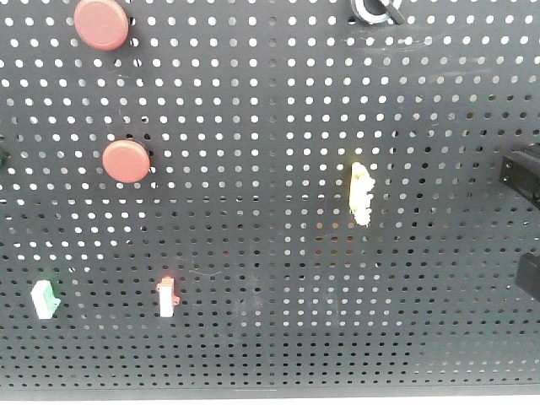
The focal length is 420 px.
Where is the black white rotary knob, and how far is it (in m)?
(367, 16), 0.318 m
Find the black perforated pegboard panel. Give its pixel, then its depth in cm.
(255, 119), 36.6 cm
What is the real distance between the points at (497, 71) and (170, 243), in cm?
33.7
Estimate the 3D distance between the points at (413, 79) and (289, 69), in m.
0.11
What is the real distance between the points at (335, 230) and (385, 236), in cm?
5.1
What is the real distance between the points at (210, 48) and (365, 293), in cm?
29.3
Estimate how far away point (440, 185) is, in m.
0.40
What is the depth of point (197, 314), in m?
0.46
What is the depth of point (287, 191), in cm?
39.8
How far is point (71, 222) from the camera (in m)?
0.41
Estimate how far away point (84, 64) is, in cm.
34.2
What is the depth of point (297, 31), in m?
0.34
